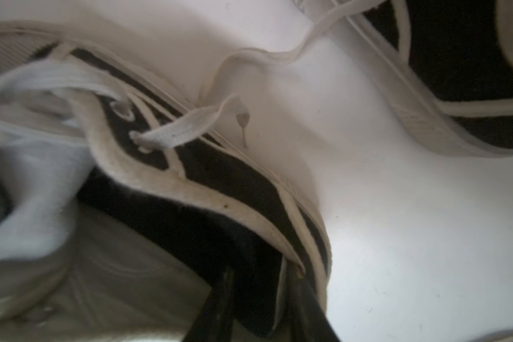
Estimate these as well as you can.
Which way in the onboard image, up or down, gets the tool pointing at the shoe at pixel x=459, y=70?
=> up
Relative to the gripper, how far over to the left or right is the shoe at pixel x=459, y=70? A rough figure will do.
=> 3 inches to the right
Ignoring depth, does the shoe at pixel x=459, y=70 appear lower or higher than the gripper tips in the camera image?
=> higher
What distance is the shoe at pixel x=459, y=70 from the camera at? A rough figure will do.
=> 3 inches
